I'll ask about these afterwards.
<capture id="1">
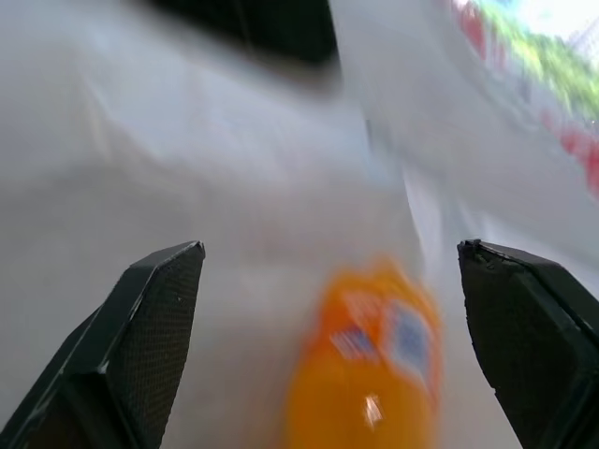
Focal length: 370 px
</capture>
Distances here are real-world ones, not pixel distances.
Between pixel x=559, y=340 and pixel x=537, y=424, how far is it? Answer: Approximately 1.5cm.
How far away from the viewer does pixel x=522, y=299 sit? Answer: Approximately 7.1cm.
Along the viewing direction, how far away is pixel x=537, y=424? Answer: Approximately 6.4cm.
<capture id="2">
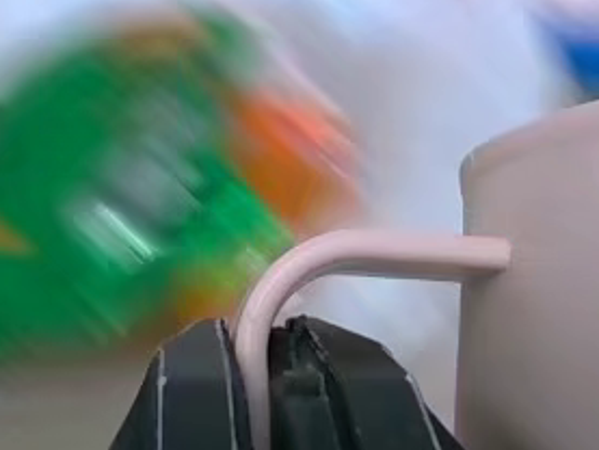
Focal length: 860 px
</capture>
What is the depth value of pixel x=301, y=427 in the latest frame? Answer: 7.1cm.
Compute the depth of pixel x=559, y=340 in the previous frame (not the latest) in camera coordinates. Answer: Looks like 6.3cm.
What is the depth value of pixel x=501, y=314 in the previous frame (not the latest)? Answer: Roughly 7.9cm from the viewpoint.
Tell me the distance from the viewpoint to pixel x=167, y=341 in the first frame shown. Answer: I'd estimate 7.7cm.
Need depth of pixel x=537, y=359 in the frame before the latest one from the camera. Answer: 6.8cm.
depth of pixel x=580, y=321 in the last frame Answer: Somewhere near 8.3cm.
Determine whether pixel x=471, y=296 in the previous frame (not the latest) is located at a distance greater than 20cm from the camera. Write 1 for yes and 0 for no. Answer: 0
